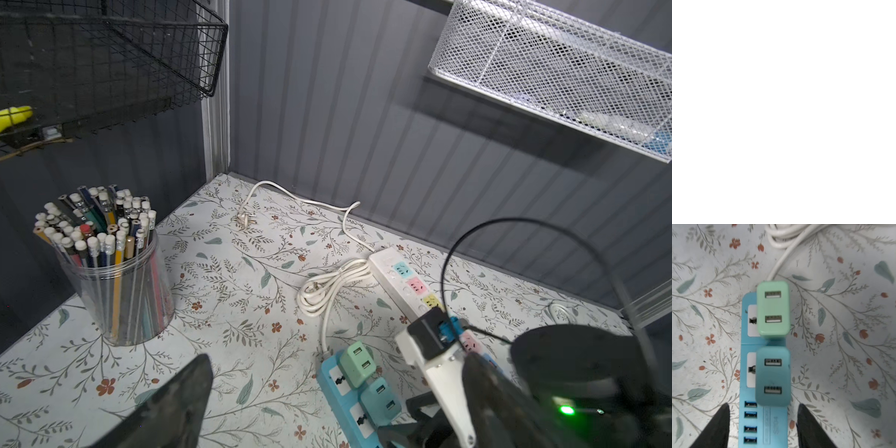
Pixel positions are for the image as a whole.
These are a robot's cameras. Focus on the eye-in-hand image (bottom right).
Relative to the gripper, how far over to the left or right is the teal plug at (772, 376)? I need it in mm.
7 millimetres right.
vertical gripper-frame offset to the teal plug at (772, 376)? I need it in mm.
18 millimetres up.
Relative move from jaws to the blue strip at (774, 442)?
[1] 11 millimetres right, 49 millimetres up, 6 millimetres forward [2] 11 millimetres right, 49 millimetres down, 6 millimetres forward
[2] 11 millimetres right, 49 millimetres down, 6 millimetres forward
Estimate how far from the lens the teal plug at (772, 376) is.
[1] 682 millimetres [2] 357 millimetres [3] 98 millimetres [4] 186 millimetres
[3] 98 millimetres
